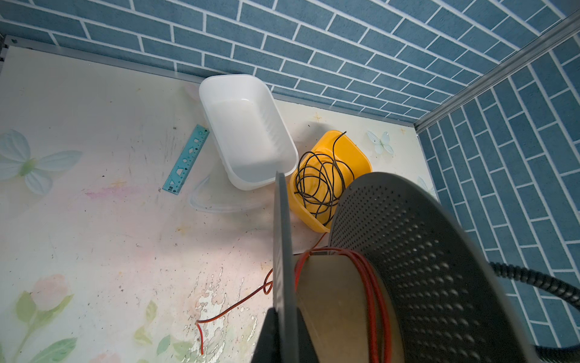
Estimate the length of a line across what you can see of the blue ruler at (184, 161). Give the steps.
True size ~ 15.5 cm
Opposite edges: (169, 192), (203, 127)
Size in the image = sqrt((203 - 169)**2 + (192 - 127)**2) = 73 px
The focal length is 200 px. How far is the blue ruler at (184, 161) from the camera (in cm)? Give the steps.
Distance = focal length * true size / size in the image = 200 * 15.5 / 73 = 42.5 cm
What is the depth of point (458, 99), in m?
0.709
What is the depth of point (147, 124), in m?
0.421
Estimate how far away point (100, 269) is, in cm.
32.8
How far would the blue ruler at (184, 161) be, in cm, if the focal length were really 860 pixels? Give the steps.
Distance = focal length * true size / size in the image = 860 * 15.5 / 73 = 182.6 cm
